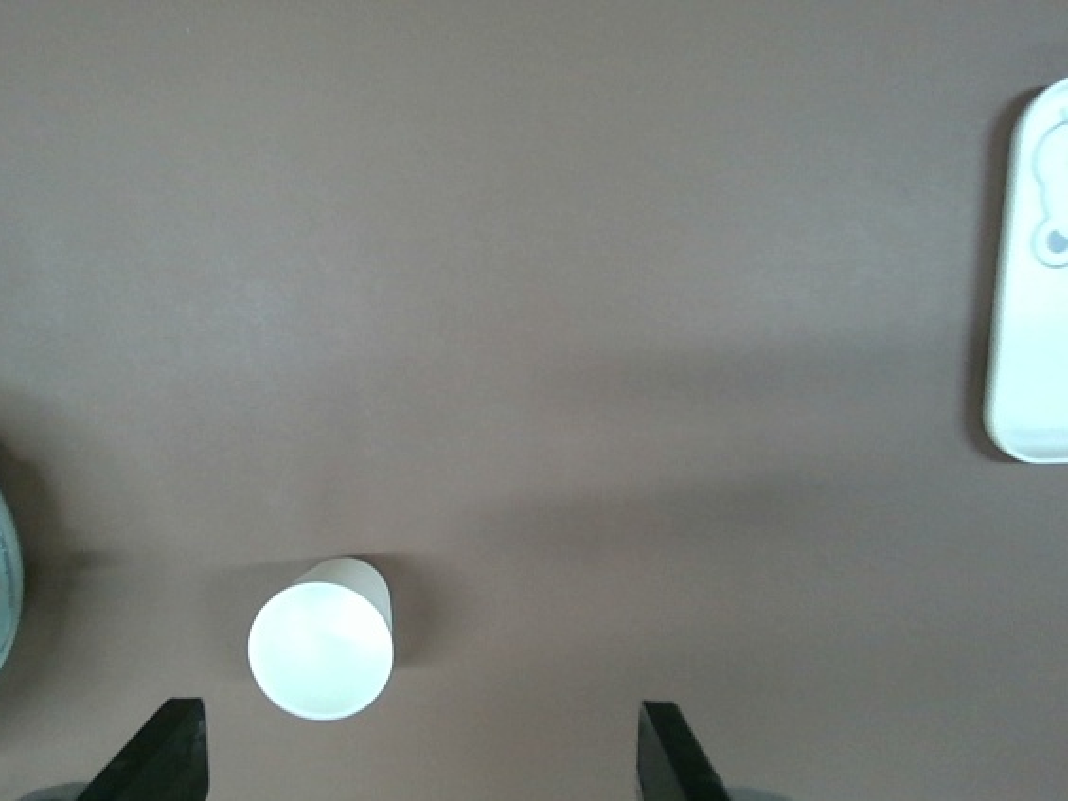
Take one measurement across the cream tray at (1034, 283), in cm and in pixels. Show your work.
Real size ~ 20.5 cm
Opposite edges: (1024, 110), (1024, 462)
Size in the image = 462 - 110 = 352 px
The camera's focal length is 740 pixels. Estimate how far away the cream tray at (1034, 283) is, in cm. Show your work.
Distance = focal length * real size / size in the image = 740 * 20.5 / 352 = 43.1 cm
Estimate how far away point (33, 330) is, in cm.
44.3
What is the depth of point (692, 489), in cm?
45.9
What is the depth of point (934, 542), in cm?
46.5
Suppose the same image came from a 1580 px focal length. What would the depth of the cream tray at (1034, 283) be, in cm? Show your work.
Distance = focal length * real size / size in the image = 1580 * 20.5 / 352 = 92.0 cm
